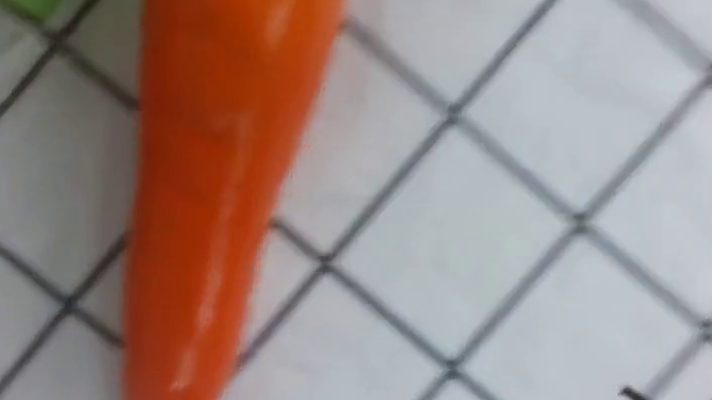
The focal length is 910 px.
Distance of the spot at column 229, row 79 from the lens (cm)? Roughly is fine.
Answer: 19 centimetres
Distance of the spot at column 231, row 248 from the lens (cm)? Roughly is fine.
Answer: 20 centimetres
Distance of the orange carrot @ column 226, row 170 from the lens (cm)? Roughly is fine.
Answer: 19 centimetres
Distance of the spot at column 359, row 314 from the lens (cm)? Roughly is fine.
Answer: 23 centimetres
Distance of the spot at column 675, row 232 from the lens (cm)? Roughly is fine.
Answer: 23 centimetres
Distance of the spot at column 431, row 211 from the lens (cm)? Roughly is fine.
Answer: 23 centimetres
